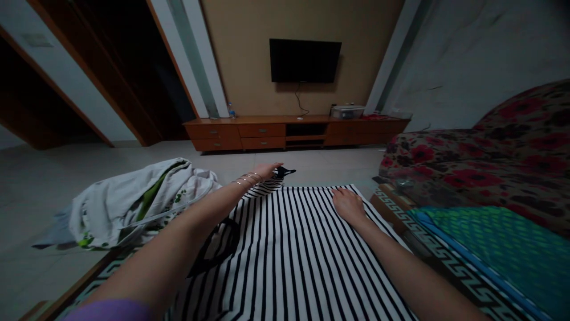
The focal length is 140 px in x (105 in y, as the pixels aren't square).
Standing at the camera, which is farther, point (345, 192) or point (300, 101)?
point (300, 101)

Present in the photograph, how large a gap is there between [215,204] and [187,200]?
17.6 cm

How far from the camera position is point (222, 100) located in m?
1.565

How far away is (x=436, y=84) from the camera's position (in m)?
1.355

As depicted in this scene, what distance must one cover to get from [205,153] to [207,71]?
1161mm

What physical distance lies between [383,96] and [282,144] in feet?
5.065

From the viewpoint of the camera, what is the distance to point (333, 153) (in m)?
1.916

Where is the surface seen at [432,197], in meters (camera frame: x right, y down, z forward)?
(0.794, 0.236, 0.756)

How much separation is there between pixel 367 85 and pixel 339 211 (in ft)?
7.416

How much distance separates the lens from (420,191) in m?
0.814

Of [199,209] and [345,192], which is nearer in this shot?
[199,209]

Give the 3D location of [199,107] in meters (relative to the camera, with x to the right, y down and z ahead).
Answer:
(-1.015, -0.889, 1.599)

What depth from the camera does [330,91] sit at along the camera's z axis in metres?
1.759

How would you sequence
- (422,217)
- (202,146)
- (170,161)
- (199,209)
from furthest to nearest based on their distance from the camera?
(202,146), (170,161), (422,217), (199,209)

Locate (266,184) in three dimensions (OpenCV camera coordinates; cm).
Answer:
(-7.4, 9.4, 49.8)

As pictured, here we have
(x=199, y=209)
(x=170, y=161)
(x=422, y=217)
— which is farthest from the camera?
(x=170, y=161)

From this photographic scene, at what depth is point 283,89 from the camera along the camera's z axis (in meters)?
1.668

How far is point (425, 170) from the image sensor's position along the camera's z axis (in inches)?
29.93

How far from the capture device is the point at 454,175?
2.130ft

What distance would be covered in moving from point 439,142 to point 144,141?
3.207 meters

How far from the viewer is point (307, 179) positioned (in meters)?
1.829

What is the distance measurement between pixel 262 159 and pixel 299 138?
1.952 ft

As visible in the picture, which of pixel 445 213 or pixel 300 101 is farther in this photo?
pixel 300 101
